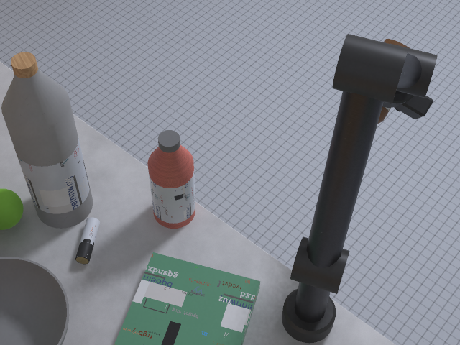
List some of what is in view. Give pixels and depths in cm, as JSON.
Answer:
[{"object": "bottle", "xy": [47, 144], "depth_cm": 95.2}]

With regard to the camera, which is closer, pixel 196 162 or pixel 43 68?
pixel 196 162

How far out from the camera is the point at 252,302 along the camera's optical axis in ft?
3.32

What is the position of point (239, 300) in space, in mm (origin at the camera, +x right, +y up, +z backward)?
(14, -180, -1014)

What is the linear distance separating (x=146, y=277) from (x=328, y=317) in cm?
26.2

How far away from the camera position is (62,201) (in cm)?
105.5

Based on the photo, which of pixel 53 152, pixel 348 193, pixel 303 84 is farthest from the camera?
pixel 303 84

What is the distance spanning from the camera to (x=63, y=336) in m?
0.93

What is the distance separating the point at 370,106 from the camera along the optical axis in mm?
713

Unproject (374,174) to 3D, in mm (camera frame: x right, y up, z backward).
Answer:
(456, -6, -2279)

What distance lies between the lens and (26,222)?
1.11 meters

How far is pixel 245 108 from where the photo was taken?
243.8 centimetres

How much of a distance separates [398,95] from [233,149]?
1362 mm

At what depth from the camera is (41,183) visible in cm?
101.7

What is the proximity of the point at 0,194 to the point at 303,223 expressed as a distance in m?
1.23

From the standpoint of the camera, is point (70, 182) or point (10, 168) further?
point (10, 168)

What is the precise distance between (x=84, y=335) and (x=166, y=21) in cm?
186.7

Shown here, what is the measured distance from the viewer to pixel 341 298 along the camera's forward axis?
2.01 metres
